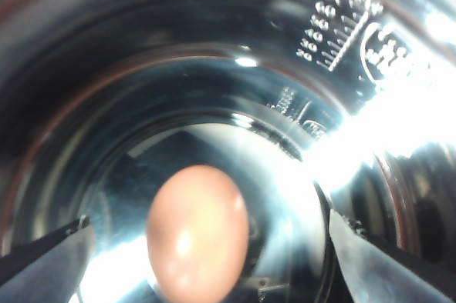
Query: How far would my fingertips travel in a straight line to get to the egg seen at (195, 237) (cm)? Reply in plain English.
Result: The distance from the fingertips to the egg seen at (195, 237) is 1.2 cm.
